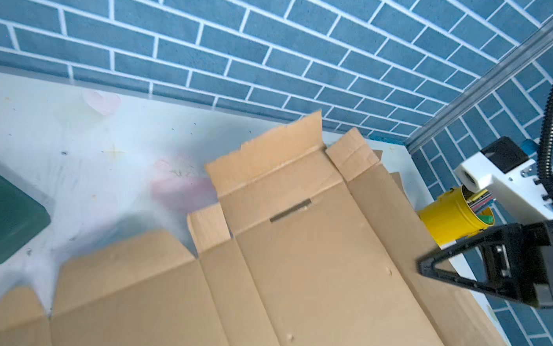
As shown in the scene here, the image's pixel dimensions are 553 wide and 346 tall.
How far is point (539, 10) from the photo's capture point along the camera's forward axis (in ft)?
2.067

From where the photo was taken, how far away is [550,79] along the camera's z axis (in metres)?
0.671

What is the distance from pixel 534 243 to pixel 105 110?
0.550 m

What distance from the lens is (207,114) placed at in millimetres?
519

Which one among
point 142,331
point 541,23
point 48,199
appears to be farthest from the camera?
point 541,23

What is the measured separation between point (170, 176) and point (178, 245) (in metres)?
0.131

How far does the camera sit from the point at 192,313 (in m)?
0.270

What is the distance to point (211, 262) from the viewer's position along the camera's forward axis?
31.2 cm

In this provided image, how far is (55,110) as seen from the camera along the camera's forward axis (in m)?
0.376

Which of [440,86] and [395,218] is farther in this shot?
[440,86]

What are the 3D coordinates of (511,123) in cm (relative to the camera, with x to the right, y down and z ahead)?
(56.6, -10.5, 71.3)

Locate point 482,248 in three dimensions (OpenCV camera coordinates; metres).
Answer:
(0.208, 0.073, 0.278)

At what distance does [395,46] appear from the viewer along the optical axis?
1.931 feet

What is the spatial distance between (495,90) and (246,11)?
2.210ft

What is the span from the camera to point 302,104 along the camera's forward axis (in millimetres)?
642

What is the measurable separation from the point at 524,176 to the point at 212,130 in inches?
17.04

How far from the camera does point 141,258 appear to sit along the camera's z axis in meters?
0.289

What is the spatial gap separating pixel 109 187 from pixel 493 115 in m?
0.888

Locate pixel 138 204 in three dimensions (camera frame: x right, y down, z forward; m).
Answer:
(-0.197, 0.043, 0.357)

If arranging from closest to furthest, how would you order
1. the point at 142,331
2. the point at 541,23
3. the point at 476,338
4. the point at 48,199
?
1. the point at 142,331
2. the point at 476,338
3. the point at 48,199
4. the point at 541,23

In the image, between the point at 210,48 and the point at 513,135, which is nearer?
the point at 210,48

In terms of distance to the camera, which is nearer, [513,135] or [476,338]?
[476,338]

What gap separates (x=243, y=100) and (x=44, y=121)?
347mm
